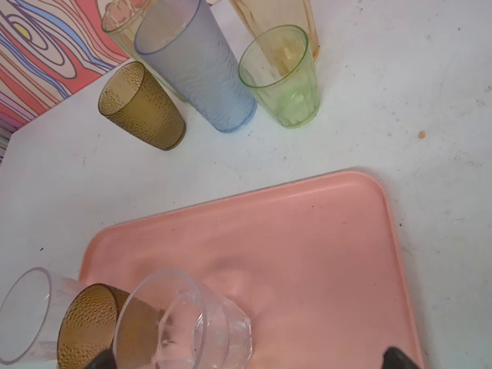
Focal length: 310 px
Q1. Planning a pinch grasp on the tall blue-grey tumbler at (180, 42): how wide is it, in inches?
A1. approx. 2.7 inches

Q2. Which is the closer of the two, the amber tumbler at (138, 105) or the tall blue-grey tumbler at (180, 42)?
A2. the tall blue-grey tumbler

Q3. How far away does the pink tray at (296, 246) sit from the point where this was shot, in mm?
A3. approx. 289 millimetres

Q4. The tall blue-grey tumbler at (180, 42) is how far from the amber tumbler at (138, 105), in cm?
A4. approx. 11.2 centimetres

